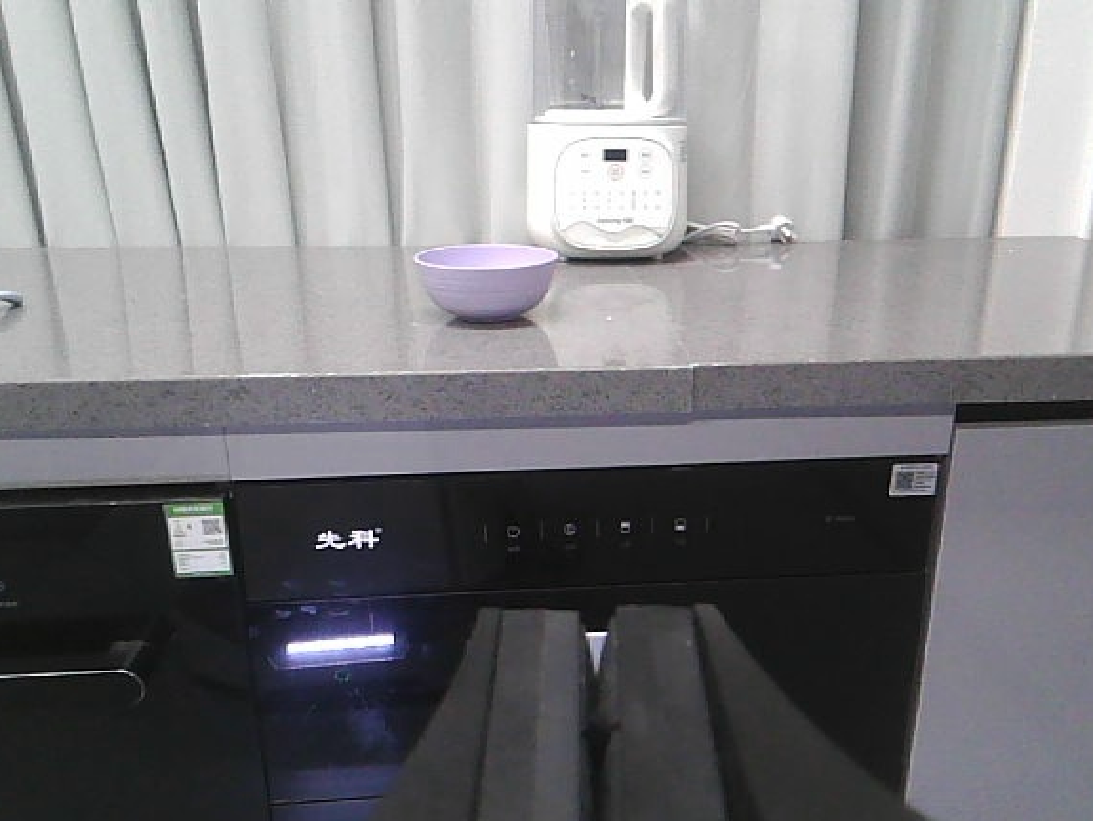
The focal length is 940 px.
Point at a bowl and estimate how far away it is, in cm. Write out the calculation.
Pixel: (484, 284)
Opposite edges: (423, 282), (549, 282)
Span in the image = 549 - 423 = 126 px
Real span ≈ 11.4 cm
Depth = focal length × real span / span in the image = 940 × 11.4 / 126 = 85.0 cm
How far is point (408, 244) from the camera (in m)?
1.323
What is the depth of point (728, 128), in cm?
132.8
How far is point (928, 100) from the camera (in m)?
1.354
